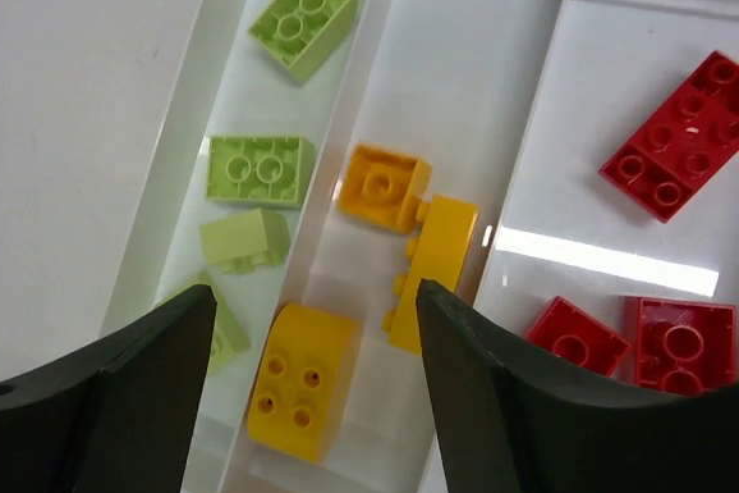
If someone pokes the left side of the red lego located at <685, 141> from the camera's perspective, does it slide farther or closer with respect to the light green lego located at <308, 19>? Return JSON. -> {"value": "farther"}
Measuring each object's horizontal distance from the right edge of the image, which is closer, the light green lego located at <308, 19> or the red lego located at <685, 141>? Return JSON. -> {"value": "the red lego"}
In standard image coordinates, where y grows downward, which of the red lego located at <685, 141> or the yellow brick located at <311, 351> has the larger y value? Return JSON. -> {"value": "the yellow brick"}
